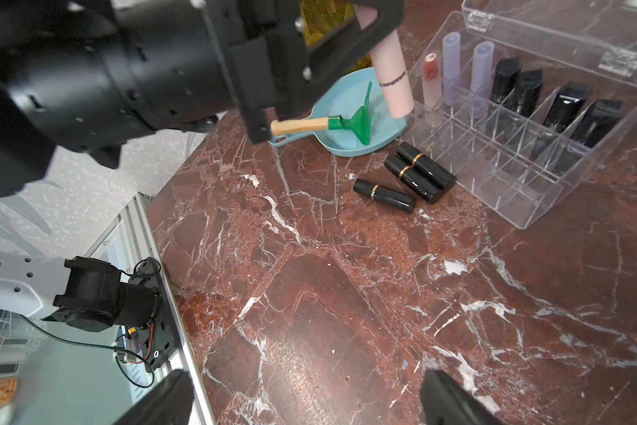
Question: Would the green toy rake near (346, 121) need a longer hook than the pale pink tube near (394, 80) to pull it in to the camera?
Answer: yes

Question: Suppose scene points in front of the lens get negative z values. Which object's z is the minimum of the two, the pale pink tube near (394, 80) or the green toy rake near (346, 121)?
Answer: the green toy rake

